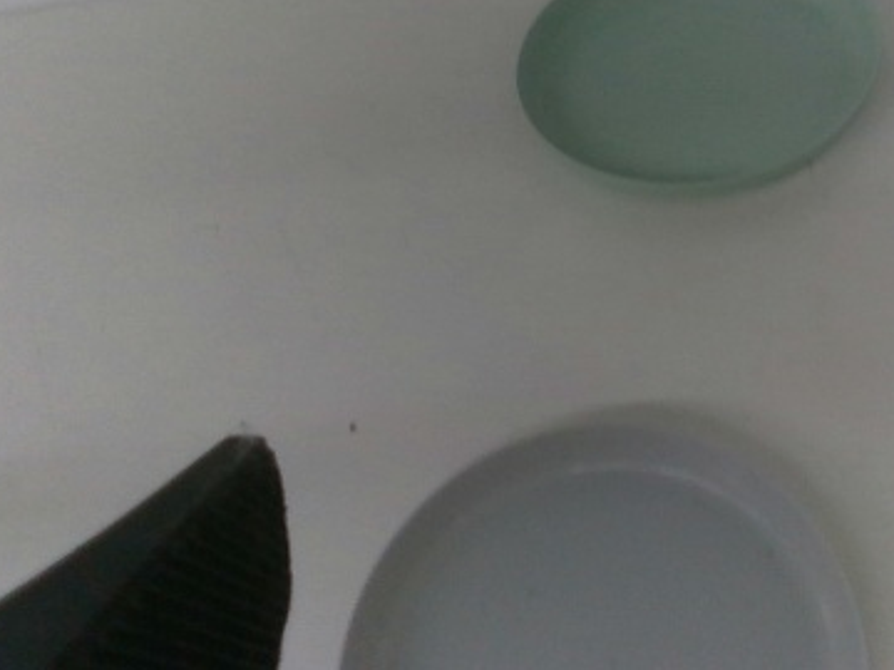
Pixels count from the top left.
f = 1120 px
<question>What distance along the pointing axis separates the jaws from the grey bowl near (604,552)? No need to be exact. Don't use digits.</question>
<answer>twenty-five centimetres</answer>
